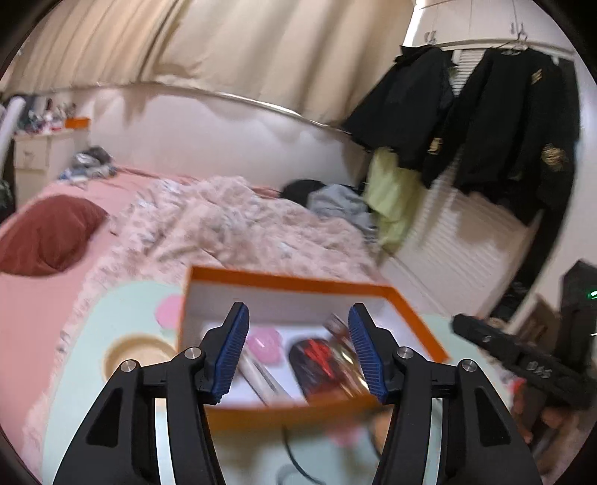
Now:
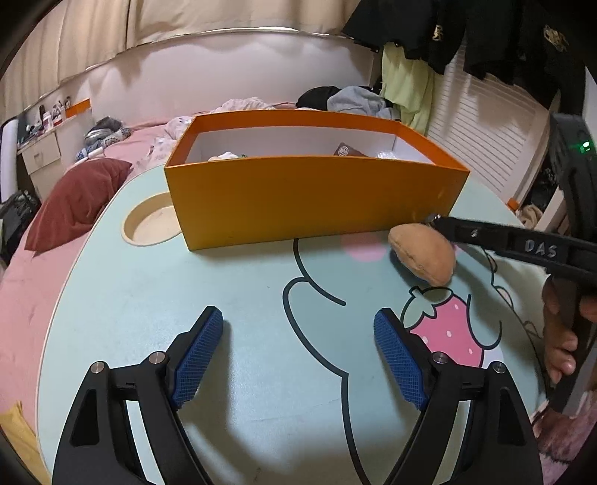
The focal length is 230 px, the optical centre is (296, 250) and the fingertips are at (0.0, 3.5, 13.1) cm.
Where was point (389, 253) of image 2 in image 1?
[369, 437]
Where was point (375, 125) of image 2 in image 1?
[367, 290]
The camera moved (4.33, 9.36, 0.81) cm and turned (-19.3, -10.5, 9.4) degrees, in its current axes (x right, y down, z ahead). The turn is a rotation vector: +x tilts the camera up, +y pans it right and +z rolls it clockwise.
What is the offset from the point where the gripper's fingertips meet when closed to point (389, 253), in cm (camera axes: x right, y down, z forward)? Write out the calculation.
In image 1: (369, 437)
Lens distortion: too large to triangulate
Depth ≈ 16.9 cm
Right of the camera ≈ 7.2 cm
Down from the camera ≈ 0.3 cm
Offset = (right, down, depth) - fingertips = (7.2, 0.3, 16.9) - (0.0, 3.5, 13.1) = (7.2, -3.2, 3.8) cm
Between the fingers? no
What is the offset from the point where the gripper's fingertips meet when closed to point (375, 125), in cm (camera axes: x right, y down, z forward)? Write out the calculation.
In image 1: (367, 290)
Lens distortion: too large to triangulate
Depth ≈ 23.1 cm
Right of the camera ≈ 9.3 cm
Down from the camera ≈ -14.6 cm
Offset = (right, down, depth) - fingertips = (9.3, -14.6, 23.1) - (0.0, 3.5, 13.1) = (9.3, -18.1, 10.0) cm
Between the fingers? no
